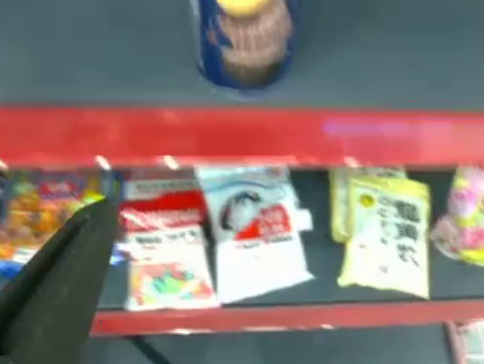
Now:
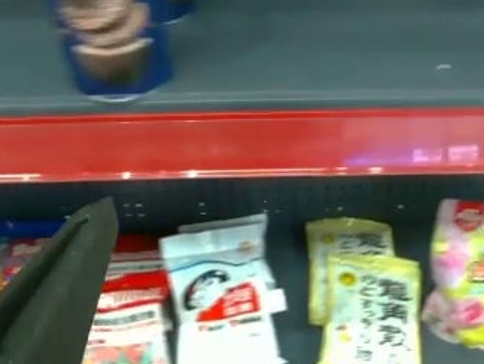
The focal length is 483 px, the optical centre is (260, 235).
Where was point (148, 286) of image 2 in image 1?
[186, 207]
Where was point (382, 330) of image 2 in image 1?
[397, 249]
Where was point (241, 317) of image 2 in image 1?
[274, 237]
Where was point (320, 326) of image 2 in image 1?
[342, 243]
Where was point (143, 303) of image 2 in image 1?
[182, 223]
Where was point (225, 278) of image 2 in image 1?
[257, 199]
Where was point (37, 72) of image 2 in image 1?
[156, 56]
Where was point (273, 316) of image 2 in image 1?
[301, 234]
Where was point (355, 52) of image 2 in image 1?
[451, 44]
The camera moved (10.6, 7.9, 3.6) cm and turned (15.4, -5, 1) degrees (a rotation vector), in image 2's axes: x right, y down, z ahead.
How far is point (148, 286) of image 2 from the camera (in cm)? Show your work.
In image 1: (186, 207)
Lens distortion: small
Without the rotation = (186, 207) rotated by (-15.4, 5, -1) degrees = (228, 339)
Parallax in x = 228 - 148 = 80 px
Pixels from centre = 228 - 260 = -32 px
Depth = (focal length * move right - pixels from centre * move ahead) / parallax = (483 * 10.6 - (-32) * 3.6) / 80 = (5119.8 - (-115.2)) / 80 = 5235 / 80 = 65.4 cm
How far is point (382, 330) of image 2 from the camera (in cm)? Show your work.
In image 1: (397, 249)
Lens distortion: small
Without the rotation = (397, 249) rotated by (-15.4, 5, -1) degrees = (453, 383)
Parallax in x = 453 - 382 = 71 px
Pixels from centre = 453 - 260 = 193 px
Depth = (focal length * move right - pixels from centre * move ahead) / parallax = (483 * 10.6 - 193 * 3.6) / 71 = (5119.8 - 694.8) / 71 = 4425 / 71 = 62.3 cm
